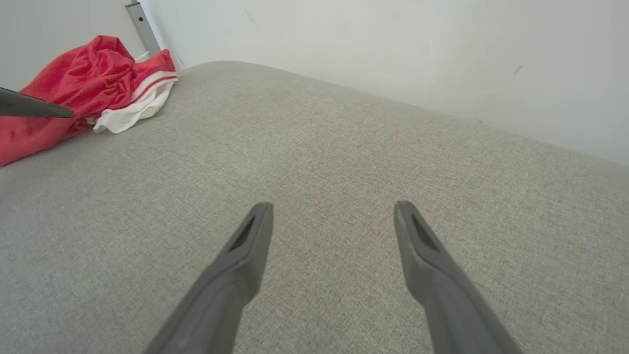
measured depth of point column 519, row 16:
34.2 centimetres.
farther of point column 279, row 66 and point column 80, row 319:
Point column 279, row 66.
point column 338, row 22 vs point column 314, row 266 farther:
Point column 338, row 22.
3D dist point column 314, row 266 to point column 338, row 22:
48.2 centimetres.
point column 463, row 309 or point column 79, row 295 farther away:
Point column 79, row 295.
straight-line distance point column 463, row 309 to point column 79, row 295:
22.8 centimetres.
